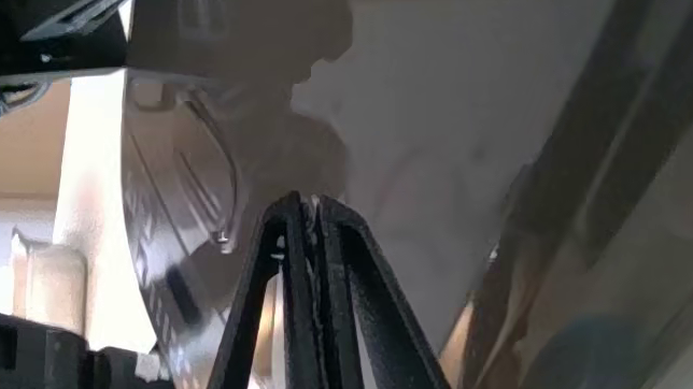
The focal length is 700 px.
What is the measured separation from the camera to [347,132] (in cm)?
18.6

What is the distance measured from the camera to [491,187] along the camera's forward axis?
15.0 centimetres

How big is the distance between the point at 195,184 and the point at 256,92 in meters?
0.05

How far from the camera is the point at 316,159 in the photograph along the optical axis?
195 mm

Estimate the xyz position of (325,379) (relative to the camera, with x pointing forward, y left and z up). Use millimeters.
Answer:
(93, 3, -25)

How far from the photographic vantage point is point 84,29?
0.30 metres

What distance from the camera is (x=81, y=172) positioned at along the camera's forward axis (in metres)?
1.06

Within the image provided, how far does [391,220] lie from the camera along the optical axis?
170 millimetres

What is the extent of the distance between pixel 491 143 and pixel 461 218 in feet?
0.06

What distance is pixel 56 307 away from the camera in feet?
3.27

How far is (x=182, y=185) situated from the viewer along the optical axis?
0.842ft

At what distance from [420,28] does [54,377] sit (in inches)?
20.28

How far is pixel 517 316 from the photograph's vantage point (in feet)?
0.50

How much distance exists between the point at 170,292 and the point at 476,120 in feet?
0.52

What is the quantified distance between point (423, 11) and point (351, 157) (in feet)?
0.13

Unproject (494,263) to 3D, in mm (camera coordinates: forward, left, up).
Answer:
(151, -30, -15)

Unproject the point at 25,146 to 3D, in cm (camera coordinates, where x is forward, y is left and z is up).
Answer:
(222.3, 107.2, 16.3)
